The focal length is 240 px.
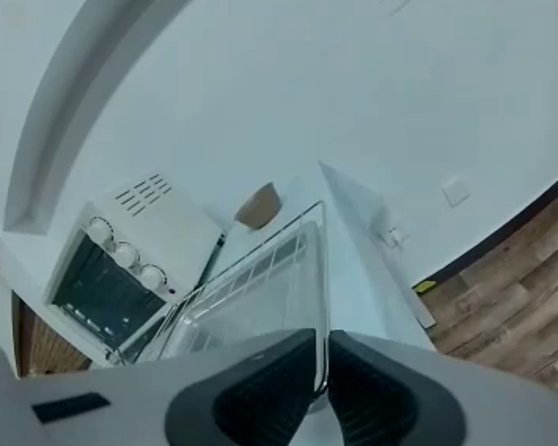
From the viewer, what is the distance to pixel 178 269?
0.454m

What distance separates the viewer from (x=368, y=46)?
489mm

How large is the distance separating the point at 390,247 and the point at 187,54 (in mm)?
869

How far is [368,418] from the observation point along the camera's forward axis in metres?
0.073

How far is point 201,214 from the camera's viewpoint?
0.638 metres

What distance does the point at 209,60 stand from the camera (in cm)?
56.2

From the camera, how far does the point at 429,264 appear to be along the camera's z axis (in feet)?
2.561

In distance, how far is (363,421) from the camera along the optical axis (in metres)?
0.076

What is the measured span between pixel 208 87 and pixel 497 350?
1180mm

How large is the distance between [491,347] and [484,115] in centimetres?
75.4

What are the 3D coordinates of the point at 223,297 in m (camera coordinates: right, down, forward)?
(-0.084, 0.112, 0.355)

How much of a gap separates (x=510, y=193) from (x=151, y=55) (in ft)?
4.120

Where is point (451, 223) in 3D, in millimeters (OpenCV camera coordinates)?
(600, 8, 690)

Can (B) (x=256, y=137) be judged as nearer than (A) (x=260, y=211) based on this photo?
No

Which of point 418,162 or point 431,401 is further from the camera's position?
point 418,162

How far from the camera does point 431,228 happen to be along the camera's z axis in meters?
0.708

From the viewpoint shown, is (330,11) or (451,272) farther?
(451,272)

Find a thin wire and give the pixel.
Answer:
(260, 278)
